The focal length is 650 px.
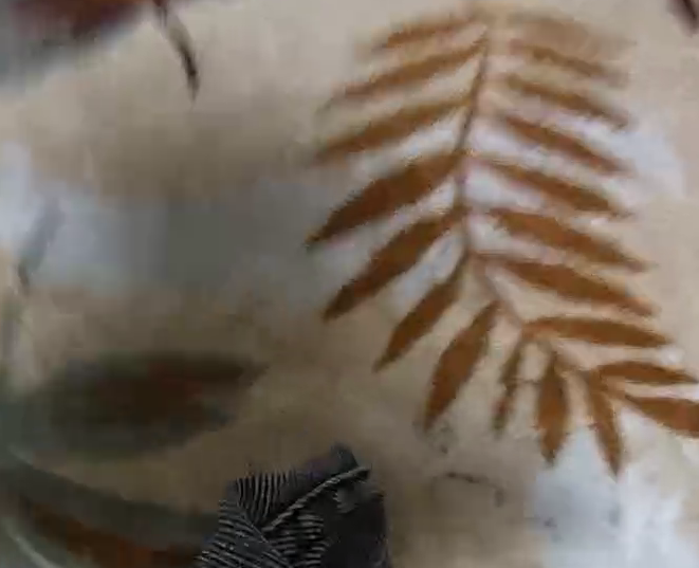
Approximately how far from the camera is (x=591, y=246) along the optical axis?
0.198 m

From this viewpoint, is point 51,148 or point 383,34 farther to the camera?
point 383,34

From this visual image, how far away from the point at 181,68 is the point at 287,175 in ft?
0.181

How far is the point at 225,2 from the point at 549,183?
125mm

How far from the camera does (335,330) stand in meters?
0.178

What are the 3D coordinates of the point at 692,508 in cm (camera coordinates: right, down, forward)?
(10.7, 5.9, 17.1)

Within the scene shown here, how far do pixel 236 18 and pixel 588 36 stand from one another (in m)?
0.130

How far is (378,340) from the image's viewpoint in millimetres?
179

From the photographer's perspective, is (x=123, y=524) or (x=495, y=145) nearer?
(x=123, y=524)

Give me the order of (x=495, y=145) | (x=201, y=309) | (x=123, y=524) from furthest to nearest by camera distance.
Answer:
1. (x=495, y=145)
2. (x=201, y=309)
3. (x=123, y=524)

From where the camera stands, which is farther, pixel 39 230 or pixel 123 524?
pixel 39 230

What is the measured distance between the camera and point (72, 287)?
0.174 m

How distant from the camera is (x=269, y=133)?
19.9 centimetres

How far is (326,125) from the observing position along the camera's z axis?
203mm

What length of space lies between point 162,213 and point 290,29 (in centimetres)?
8.4

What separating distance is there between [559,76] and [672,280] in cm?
8.0

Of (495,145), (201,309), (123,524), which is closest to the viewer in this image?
(123,524)

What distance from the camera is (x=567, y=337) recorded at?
0.610 ft

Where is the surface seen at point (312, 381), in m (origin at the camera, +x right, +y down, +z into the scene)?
(-0.010, 0.026, 0.172)

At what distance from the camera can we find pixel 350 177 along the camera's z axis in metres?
0.197

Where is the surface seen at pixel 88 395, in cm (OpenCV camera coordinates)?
(-7.0, 2.8, 16.3)

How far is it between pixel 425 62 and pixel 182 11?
0.085 metres

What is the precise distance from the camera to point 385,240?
0.190 metres
